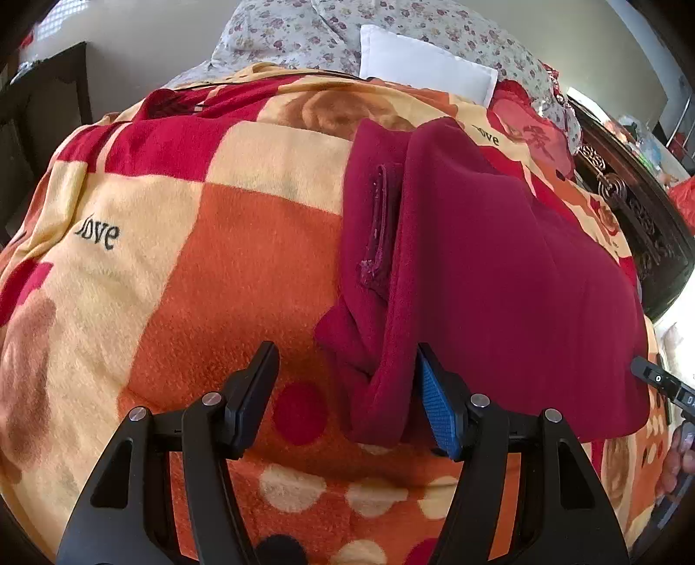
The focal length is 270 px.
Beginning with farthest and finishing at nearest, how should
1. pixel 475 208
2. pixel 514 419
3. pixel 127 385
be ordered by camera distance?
pixel 475 208 → pixel 127 385 → pixel 514 419

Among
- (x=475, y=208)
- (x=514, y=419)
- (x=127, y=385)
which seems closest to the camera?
(x=514, y=419)

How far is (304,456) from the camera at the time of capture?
107mm

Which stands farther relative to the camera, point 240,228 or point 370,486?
point 240,228

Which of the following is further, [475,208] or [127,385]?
[475,208]

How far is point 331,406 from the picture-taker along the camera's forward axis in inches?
4.88

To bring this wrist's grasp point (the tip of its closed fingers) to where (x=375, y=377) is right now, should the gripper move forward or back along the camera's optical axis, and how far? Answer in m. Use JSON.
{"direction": "back", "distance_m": 0.029}

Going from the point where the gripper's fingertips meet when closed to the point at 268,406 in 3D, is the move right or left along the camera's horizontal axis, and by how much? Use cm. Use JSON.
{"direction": "left", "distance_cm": 3.6}

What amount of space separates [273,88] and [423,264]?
9.91 inches

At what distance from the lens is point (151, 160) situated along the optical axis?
0.476 ft

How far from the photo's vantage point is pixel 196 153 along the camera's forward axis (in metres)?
0.149

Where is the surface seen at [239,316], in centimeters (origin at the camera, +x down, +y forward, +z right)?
(1.8, 13.0, -5.3)

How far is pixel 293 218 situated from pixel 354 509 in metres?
0.162

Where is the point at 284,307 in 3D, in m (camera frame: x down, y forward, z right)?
(0.014, 0.140, -0.031)

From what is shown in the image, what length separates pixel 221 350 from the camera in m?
0.119

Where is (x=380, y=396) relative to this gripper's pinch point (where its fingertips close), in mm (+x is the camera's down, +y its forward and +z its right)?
(9, -35, 14)

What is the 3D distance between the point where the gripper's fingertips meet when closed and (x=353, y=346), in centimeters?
1.0

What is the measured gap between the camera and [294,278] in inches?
5.74

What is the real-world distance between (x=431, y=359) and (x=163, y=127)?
245 mm

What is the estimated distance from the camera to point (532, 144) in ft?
1.868

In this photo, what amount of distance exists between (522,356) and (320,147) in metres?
0.184

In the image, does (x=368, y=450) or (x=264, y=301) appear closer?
(x=368, y=450)

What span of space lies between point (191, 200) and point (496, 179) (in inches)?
8.05

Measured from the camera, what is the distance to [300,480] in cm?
9.7

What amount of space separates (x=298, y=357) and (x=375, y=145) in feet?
0.423

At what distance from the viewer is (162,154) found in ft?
0.481

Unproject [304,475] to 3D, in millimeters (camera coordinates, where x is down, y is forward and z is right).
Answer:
(89, 99, -18)
